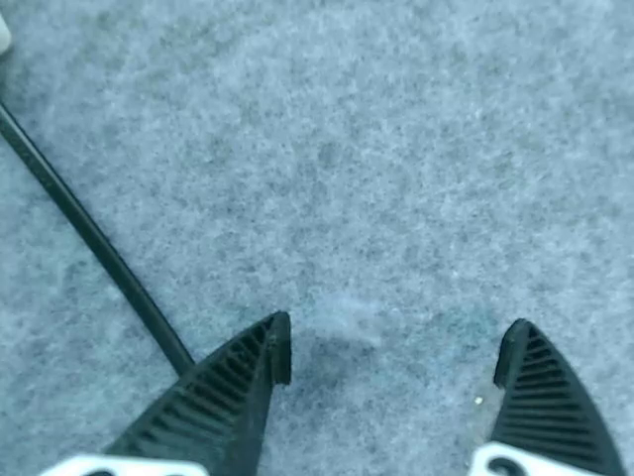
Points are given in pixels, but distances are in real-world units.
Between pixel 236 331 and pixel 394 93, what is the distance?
0.079 metres

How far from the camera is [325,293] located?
124mm

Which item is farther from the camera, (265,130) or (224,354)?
(265,130)

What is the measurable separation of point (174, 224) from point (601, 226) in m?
0.117

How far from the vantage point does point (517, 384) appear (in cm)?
9.4

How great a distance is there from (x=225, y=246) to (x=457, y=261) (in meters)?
0.064

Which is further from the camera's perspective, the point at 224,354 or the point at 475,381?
the point at 475,381

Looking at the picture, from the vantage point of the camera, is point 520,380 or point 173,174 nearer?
point 520,380

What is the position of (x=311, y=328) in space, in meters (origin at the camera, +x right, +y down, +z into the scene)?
(-0.005, 0.025, 0.124)

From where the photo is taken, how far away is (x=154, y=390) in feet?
0.409

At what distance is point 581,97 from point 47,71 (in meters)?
0.147

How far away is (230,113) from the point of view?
124 mm

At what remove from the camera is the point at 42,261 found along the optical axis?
125 mm

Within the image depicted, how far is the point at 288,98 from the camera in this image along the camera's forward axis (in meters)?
0.123

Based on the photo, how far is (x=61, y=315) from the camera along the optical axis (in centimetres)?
12.5

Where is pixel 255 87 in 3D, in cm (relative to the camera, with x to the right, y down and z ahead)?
(-2.1, -4.2, 12.3)

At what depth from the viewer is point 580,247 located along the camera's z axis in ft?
0.402

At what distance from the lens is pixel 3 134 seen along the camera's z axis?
121mm

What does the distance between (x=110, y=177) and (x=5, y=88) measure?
39mm

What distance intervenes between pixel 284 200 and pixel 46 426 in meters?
0.092

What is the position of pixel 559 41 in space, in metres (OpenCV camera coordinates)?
(0.063, -0.054, 0.122)
